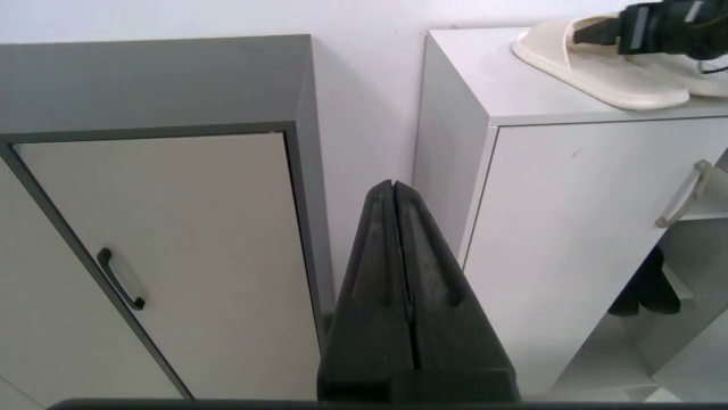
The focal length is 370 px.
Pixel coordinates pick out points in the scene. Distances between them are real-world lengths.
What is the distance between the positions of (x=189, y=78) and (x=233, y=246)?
0.731ft

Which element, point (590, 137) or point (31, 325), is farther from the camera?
point (31, 325)

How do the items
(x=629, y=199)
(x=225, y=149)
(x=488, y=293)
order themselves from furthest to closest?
(x=488, y=293), (x=629, y=199), (x=225, y=149)

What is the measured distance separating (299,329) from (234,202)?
0.896 feet

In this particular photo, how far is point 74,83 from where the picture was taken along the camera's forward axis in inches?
18.14

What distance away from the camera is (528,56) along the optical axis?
1.643 feet

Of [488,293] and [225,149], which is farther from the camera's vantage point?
[488,293]

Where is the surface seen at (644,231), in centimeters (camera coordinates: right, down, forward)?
(40.2, 3.1, 52.9)

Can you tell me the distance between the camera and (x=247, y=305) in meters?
0.55

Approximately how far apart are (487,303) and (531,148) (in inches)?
12.71

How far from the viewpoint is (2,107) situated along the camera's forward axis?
1.352 feet

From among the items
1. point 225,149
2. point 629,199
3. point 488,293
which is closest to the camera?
point 225,149

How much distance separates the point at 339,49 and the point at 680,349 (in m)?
0.89

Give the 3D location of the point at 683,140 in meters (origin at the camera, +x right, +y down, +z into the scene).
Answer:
(0.368, -0.081, 0.425)

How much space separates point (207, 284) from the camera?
0.51 metres

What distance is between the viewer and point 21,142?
1.235ft

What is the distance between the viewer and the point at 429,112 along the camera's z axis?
0.61 m

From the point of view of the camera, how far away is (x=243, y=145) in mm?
386

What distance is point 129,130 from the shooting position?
37.5cm

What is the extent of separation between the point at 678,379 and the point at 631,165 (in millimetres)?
642

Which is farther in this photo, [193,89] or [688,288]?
[688,288]

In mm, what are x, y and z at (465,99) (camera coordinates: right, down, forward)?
(124, -135, 452)

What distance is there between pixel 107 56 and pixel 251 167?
0.33 m
